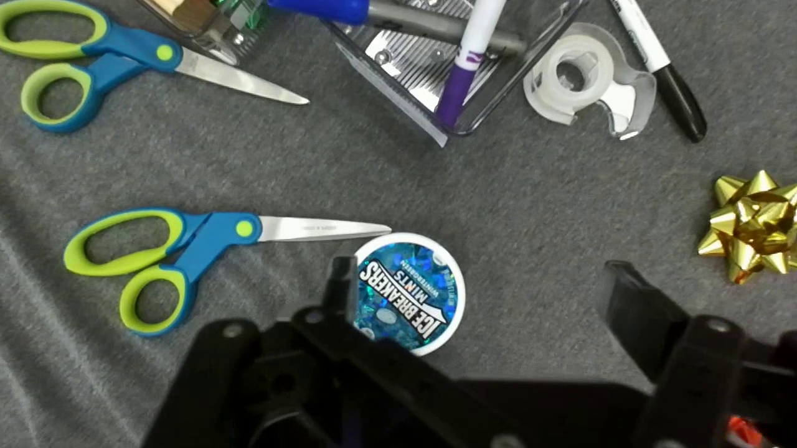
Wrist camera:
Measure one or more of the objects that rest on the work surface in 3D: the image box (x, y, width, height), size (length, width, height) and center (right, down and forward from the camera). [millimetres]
1. clear tape dispenser: [523, 22, 133, 118], [78, 61, 22], [125, -85, 290] mm

